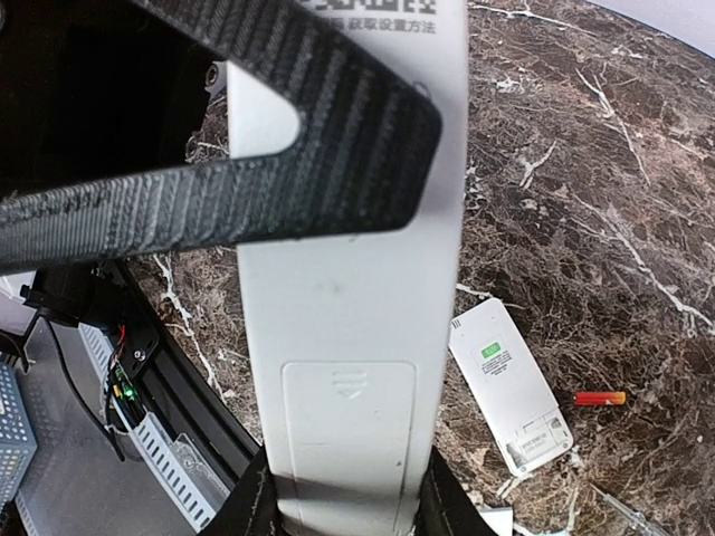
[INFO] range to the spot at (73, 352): 45.5 centimeters.
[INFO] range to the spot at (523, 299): 29.6 centimeters.
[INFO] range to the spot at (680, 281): 24.8 centimeters.
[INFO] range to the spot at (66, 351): 46.3 centimeters.
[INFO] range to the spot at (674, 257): 25.6 centimeters.
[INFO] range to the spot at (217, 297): 39.9 centimeters.
